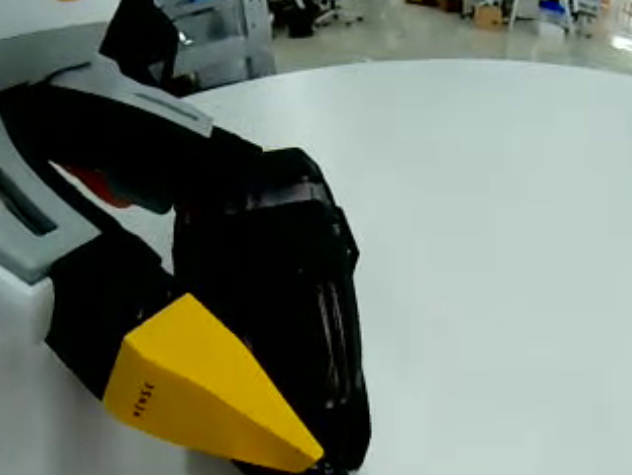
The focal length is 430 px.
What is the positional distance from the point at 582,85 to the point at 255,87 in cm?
38.1

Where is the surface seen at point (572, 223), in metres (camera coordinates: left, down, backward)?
(-0.151, -0.015, -0.222)

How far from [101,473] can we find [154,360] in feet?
0.354

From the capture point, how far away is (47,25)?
0.101 m

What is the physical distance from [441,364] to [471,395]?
0.71 inches

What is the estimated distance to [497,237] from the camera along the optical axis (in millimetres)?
216

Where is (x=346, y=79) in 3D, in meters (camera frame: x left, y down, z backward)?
(-0.030, -0.169, -0.433)

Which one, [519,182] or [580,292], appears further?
[519,182]

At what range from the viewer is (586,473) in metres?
0.116

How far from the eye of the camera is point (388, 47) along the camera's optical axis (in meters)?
3.271

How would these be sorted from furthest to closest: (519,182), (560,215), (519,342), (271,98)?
(271,98)
(519,182)
(560,215)
(519,342)

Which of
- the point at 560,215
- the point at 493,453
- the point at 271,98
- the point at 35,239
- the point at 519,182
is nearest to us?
the point at 35,239

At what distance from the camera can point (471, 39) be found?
136.22 inches

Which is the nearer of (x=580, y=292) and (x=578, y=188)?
(x=580, y=292)

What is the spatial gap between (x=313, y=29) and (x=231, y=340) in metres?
4.318

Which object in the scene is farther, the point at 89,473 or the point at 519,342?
the point at 519,342

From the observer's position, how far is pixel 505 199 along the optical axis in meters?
0.243

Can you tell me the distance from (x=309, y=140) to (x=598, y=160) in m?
0.227

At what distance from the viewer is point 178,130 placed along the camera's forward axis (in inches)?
5.87

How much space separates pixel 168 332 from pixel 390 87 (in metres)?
0.377

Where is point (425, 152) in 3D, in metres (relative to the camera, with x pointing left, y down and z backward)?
(-0.074, -0.061, -0.289)

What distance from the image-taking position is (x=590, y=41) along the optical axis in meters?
3.700

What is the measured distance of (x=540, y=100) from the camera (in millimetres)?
373
